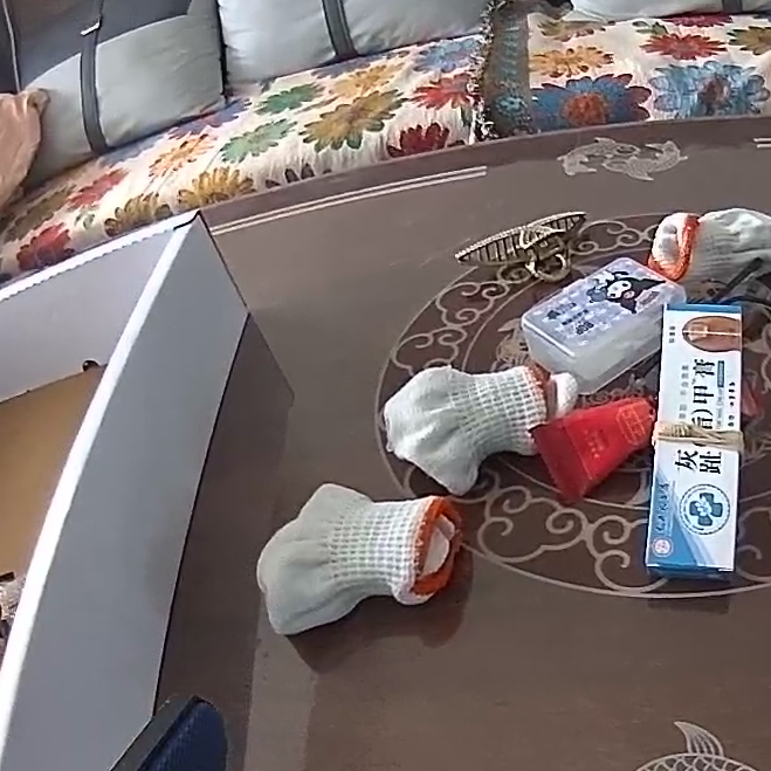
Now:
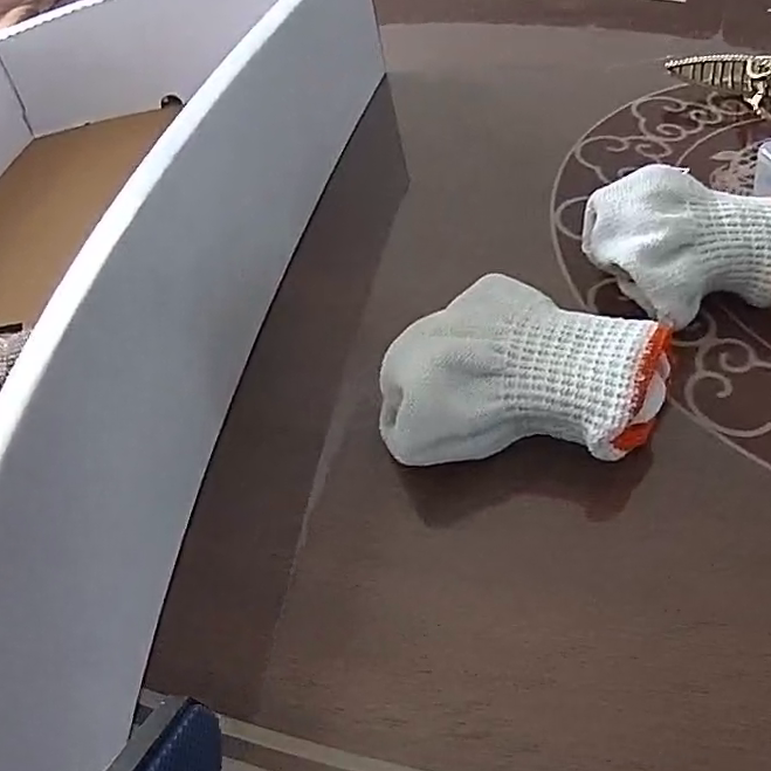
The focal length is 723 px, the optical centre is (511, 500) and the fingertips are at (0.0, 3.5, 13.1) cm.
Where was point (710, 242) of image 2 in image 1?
[472, 421]
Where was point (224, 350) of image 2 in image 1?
[157, 572]
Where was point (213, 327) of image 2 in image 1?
[147, 556]
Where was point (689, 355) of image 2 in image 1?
[478, 508]
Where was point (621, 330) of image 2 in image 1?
[406, 510]
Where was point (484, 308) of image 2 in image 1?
[317, 514]
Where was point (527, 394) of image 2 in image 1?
[348, 571]
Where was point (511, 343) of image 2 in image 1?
[333, 538]
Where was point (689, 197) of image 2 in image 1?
[451, 390]
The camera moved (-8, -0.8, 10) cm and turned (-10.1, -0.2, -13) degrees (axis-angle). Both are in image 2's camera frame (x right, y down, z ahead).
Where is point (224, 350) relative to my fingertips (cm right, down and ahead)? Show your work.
In image 1: (157, 572)
Lens distortion: too large to triangulate
Depth ≈ 27.3 cm
Right of the camera ≈ -11.7 cm
Down from the camera ≈ -6.1 cm
From the fingertips = (right, down, depth) − fingertips = (-11.7, -6.1, 27.3) − (0.0, 3.5, 13.1) = (-11.7, -9.6, 14.2) cm
If I closed now, would that point be between the fingertips? no
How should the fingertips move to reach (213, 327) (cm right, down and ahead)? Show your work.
In image 1: (147, 556)
Lens distortion: too large to triangulate
Depth ≈ 26.2 cm
Right of the camera ≈ -11.7 cm
Down from the camera ≈ -6.8 cm
From the fingertips = (right, down, depth) − fingertips = (-11.7, -6.8, 26.2) − (0.0, 3.5, 13.1) = (-11.7, -10.3, 13.1) cm
If I closed now, would that point be between the fingertips? no
